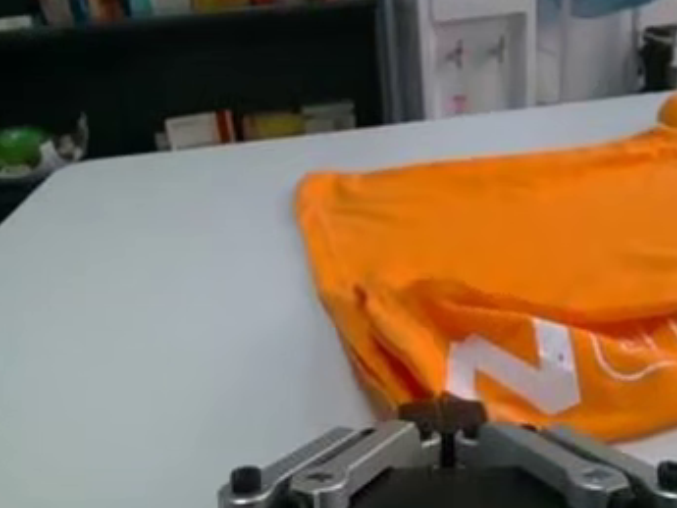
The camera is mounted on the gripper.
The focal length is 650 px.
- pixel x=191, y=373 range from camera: 324 mm.
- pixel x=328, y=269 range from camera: 393 mm.
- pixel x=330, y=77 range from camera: 1884 mm.
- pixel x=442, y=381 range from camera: 270 mm.
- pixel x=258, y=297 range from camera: 383 mm.
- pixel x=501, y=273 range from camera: 363 mm.
